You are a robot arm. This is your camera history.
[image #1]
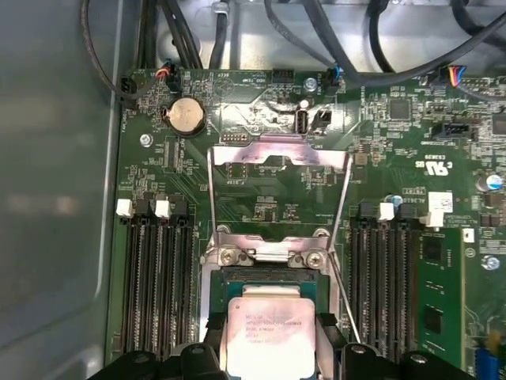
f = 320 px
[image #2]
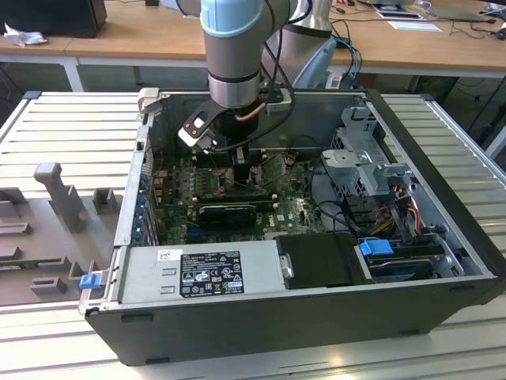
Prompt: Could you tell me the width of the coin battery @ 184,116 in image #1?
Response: ~0.9 inches

